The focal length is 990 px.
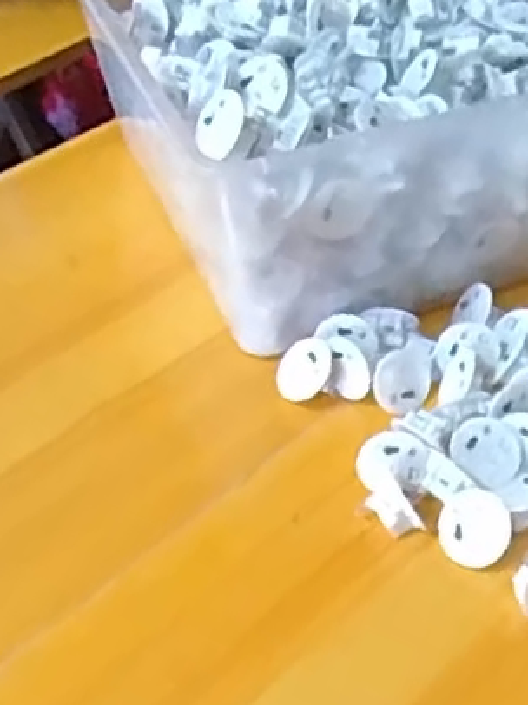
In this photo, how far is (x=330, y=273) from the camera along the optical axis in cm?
49.9

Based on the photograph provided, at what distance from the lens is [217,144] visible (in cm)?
45.1

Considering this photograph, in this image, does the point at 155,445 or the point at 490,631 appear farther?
the point at 155,445

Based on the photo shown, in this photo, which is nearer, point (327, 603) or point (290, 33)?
point (327, 603)

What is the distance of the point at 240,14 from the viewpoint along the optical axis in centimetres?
60.3

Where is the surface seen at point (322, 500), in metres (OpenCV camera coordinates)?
(0.027, 0.069, 0.465)

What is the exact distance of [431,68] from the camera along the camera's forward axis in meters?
0.56

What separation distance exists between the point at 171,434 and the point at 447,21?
0.998 ft

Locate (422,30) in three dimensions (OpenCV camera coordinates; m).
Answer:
(0.096, -0.195, 0.599)

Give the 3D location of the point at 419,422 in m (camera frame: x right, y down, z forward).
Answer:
(0.072, 0.033, 0.460)

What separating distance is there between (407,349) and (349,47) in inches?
7.79

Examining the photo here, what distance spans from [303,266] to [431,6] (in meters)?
0.22

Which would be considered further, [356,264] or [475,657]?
[356,264]

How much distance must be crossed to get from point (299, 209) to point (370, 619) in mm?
184

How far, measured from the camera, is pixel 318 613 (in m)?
0.43

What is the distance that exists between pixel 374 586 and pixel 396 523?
3.2 cm

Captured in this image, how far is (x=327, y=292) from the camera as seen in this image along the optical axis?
0.51m

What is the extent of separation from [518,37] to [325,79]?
0.13 m

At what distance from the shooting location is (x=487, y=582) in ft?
1.45

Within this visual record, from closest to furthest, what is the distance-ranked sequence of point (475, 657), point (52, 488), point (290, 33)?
point (475, 657), point (52, 488), point (290, 33)

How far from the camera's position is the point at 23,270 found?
59.3 centimetres

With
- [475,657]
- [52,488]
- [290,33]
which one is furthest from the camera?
[290,33]

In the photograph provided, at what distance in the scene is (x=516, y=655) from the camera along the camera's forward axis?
42.2cm
